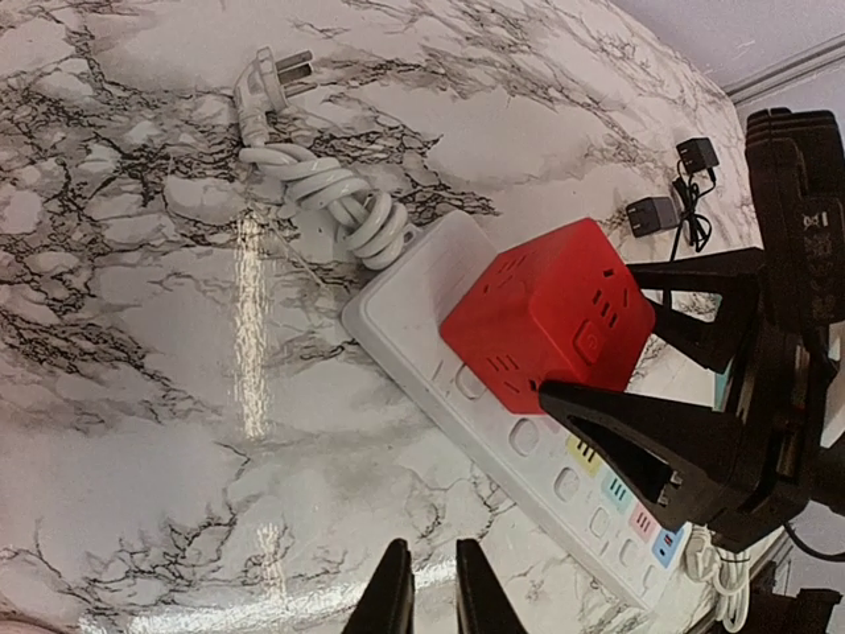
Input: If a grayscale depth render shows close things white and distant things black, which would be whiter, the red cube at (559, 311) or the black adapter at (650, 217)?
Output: The red cube
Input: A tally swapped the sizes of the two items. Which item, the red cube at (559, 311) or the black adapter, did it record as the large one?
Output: The black adapter
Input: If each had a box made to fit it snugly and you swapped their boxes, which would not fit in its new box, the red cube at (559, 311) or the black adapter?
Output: The red cube
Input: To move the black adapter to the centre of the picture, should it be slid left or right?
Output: Left
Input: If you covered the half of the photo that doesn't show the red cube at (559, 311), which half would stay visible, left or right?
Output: Right
